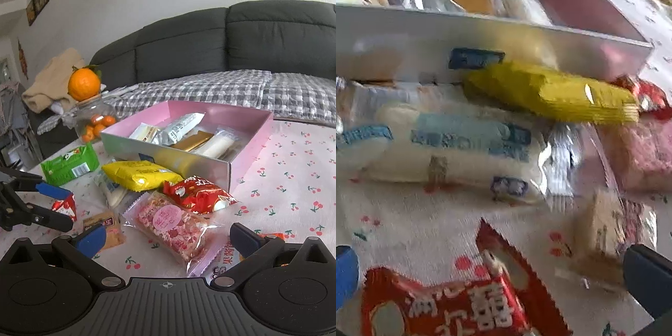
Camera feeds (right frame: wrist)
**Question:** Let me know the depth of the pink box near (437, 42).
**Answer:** approximately 21.6 cm

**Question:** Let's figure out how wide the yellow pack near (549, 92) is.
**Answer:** approximately 2.2 cm

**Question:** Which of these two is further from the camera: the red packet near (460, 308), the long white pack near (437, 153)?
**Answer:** the long white pack

